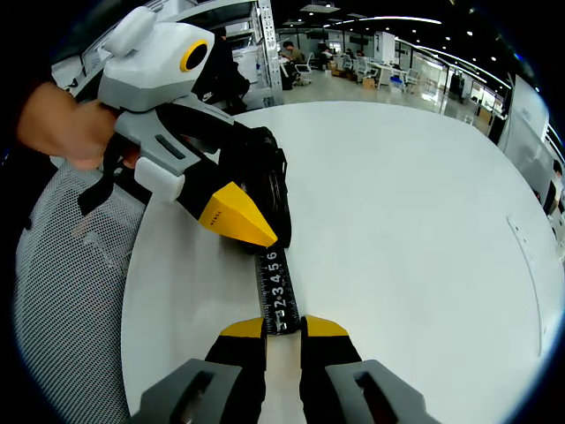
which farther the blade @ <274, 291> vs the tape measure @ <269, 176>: The tape measure
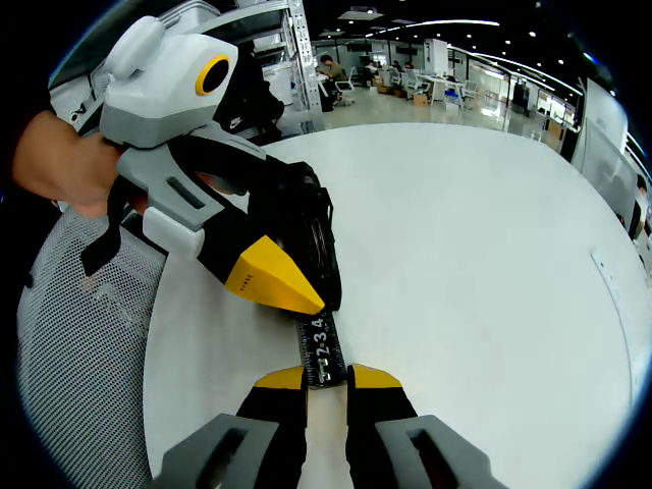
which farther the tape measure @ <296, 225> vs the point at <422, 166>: The point at <422, 166>
